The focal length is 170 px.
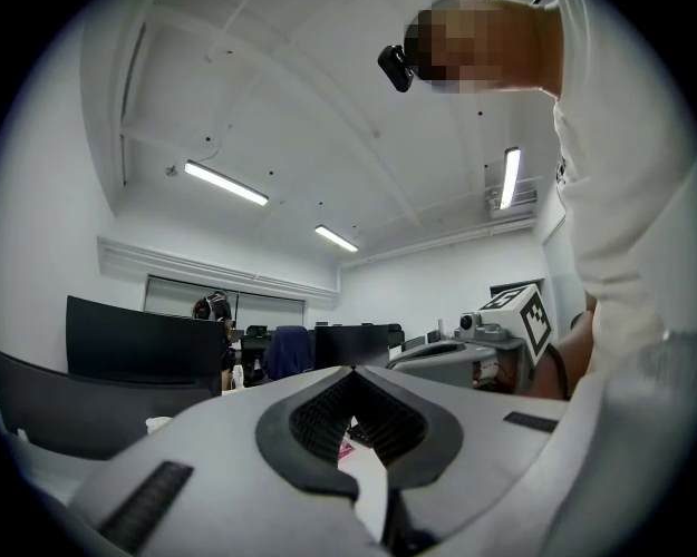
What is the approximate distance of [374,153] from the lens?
2.076 meters

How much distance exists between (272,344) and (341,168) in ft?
8.620

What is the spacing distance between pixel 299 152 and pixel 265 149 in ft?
1.620

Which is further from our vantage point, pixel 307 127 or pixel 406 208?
pixel 406 208

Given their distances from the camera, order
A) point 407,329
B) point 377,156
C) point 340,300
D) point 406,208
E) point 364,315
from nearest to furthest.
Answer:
point 377,156 → point 406,208 → point 407,329 → point 364,315 → point 340,300

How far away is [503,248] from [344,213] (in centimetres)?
342.5

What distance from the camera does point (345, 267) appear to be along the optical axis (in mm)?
4956

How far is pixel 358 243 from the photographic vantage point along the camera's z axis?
4.568 m

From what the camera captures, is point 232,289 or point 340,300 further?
point 340,300

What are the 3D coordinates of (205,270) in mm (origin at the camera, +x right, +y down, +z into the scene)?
(-2484, -153, 2433)

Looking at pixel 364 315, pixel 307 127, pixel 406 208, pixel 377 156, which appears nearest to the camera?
pixel 307 127

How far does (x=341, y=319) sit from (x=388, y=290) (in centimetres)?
155.7

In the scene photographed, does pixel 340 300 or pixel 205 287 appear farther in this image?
pixel 340 300

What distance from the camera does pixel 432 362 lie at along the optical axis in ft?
0.407

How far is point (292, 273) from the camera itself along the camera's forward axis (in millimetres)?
3943

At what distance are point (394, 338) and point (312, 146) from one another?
365.6 cm

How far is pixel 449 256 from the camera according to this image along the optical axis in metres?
3.313

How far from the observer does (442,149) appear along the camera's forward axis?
197.7 centimetres

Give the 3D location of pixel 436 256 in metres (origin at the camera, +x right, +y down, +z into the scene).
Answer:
(1.977, -0.496, 3.496)

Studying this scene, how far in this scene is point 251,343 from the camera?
2291 mm

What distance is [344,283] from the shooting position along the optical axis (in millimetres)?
4833

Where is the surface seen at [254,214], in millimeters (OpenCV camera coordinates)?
(-2002, -1374, 3220)

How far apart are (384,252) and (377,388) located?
4208mm
